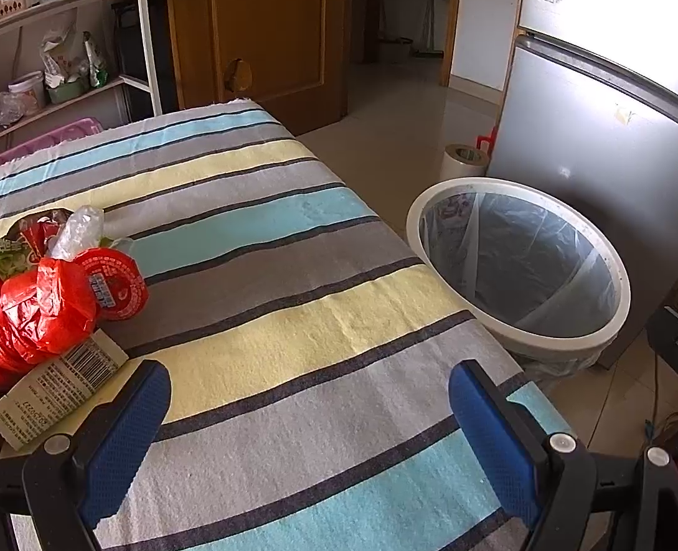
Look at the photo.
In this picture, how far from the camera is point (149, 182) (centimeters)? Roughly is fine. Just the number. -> 30
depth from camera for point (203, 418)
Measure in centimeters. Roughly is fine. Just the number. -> 16
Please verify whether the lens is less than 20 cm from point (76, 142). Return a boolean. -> False
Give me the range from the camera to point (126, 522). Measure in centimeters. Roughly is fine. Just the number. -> 12
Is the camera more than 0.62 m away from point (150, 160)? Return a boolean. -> False
